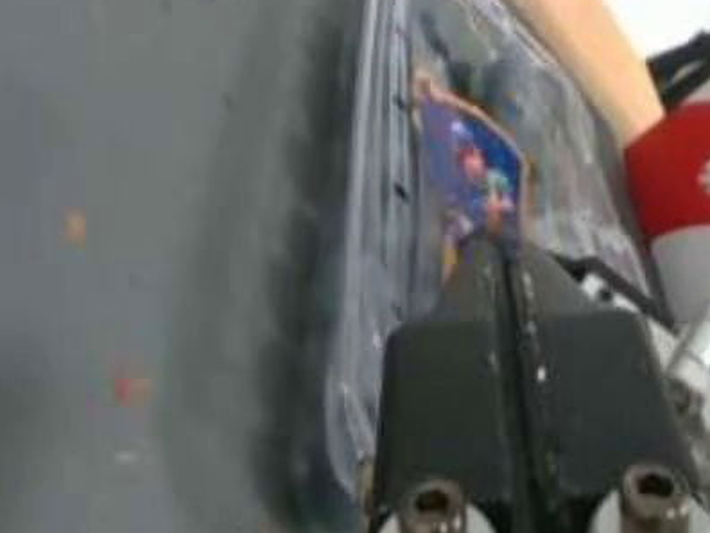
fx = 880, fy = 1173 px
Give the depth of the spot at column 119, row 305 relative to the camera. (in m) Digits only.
0.163
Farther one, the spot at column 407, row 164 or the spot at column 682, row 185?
spot at column 682, row 185
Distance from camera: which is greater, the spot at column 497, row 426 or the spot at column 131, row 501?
spot at column 131, row 501
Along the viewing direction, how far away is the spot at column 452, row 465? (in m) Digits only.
0.097
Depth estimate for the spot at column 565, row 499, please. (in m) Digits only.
0.093
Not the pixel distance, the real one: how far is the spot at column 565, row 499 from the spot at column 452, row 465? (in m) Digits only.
0.013
